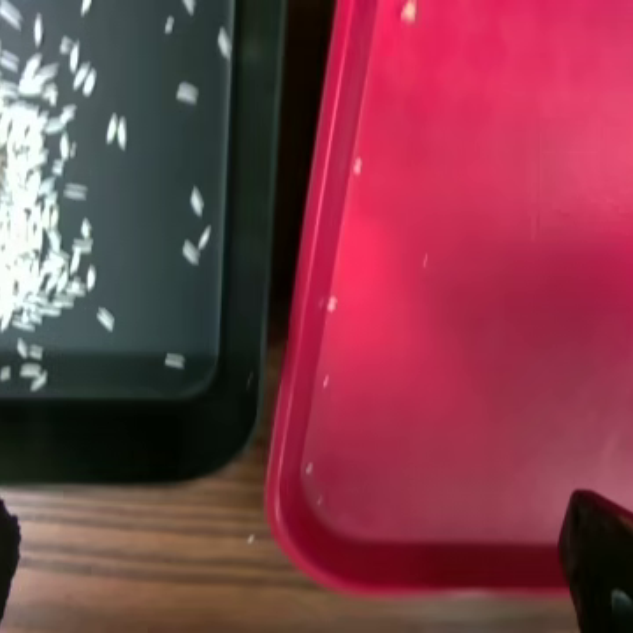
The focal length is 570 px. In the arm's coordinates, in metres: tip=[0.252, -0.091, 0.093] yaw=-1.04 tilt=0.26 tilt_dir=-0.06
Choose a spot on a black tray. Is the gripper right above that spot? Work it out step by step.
Black tray: pixel (157, 424)
Spot straight below the gripper: (249, 378)
Offset right in the picture ~ -0.029 m
Offset up in the picture ~ -0.024 m
Picture right, in the arm's axes = (cos(yaw), sin(yaw)) = (cos(-1.04), sin(-1.04)) = (0.506, -0.862)
Picture up, in the arm's axes = (-sin(yaw), cos(yaw)) = (0.862, 0.506)
Move = offset right * picture right + offset up * picture up = -0.029 * (0.506, -0.862) + (-0.024) * (0.862, 0.506) = (-0.035, 0.013) m
Target = tip + move = (0.252, -0.091) + (-0.035, 0.013) = (0.217, -0.078) m
Length of the move = sqrt((-0.035)**2 + 0.013**2) = 0.037 m
Lined up (within 0.02 m)? 0.037 >= 0.02, so no
